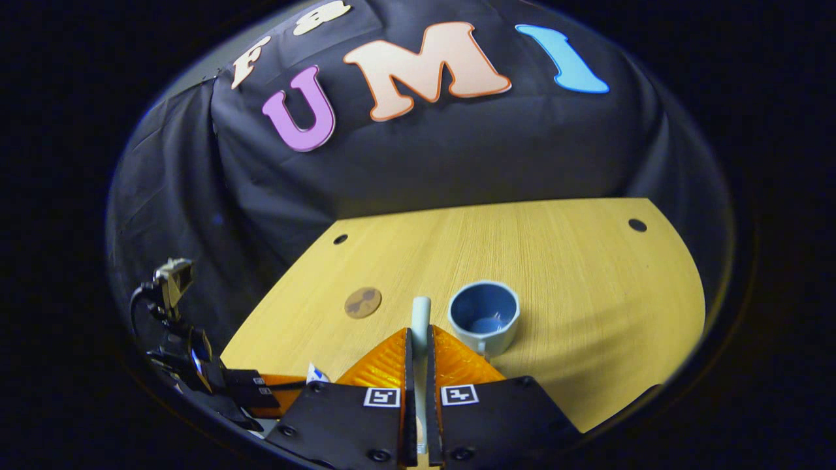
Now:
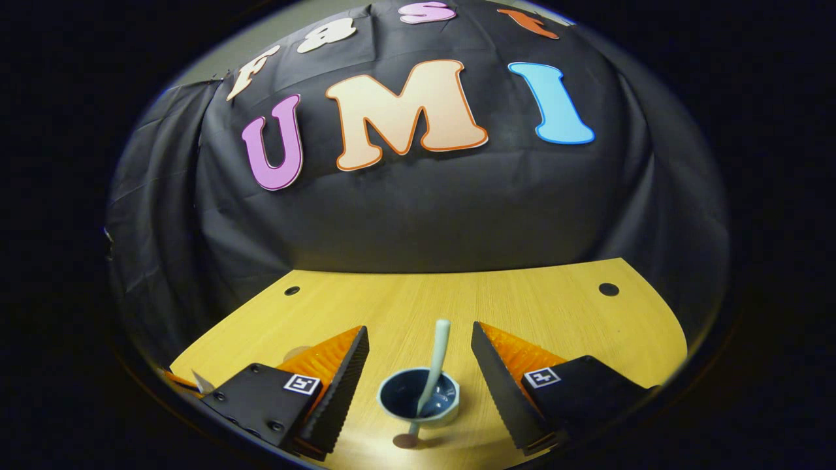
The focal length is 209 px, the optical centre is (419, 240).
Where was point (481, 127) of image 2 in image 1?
[503, 76]
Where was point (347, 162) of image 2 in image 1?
[381, 113]
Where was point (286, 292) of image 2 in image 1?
[335, 242]
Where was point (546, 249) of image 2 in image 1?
[576, 184]
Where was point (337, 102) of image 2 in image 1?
[357, 65]
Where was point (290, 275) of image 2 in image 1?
[336, 225]
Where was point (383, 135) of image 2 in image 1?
[411, 87]
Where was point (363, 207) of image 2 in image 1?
[402, 152]
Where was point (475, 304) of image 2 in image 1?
[516, 231]
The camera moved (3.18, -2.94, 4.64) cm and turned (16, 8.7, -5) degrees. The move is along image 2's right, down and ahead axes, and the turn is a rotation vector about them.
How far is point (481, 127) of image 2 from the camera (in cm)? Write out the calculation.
Same point in image 1: (503, 76)
Lens distortion: too large to triangulate
Depth ≈ 38.5 cm
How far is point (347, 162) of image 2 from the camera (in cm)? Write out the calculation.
Same point in image 1: (381, 113)
Lens distortion: too large to triangulate
Depth ≈ 46.5 cm
